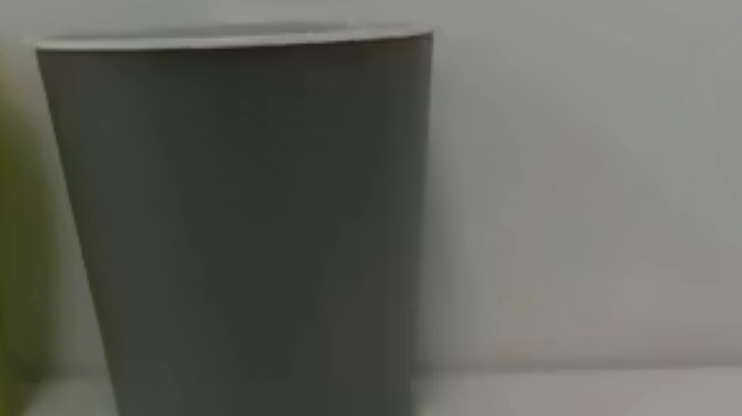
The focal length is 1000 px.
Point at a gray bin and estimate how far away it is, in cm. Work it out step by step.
Pixel: (248, 251)
Endpoints: (88, 272), (416, 259)
Size in the image = sqrt((416 - 88)**2 + (272 - 259)**2) = 328 px
Real size ~ 16.4 cm
Depth = focal length * real size / size in the image = 1000 * 16.4 / 328 = 50.0 cm
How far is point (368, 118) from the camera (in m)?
0.465
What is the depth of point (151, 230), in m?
0.457
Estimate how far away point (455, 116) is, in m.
0.630
